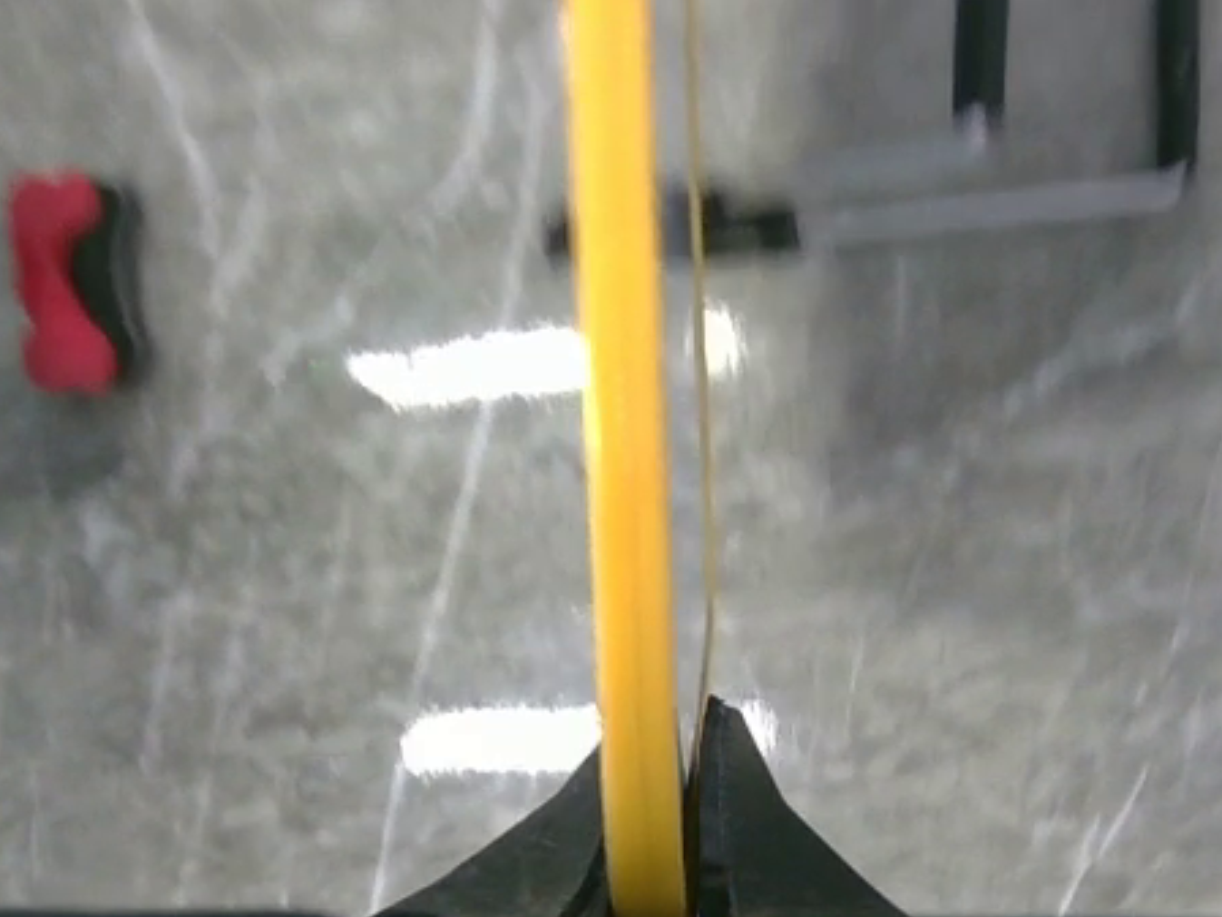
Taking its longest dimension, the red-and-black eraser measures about 7 centimeters.
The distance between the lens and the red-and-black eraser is 35 centimeters.
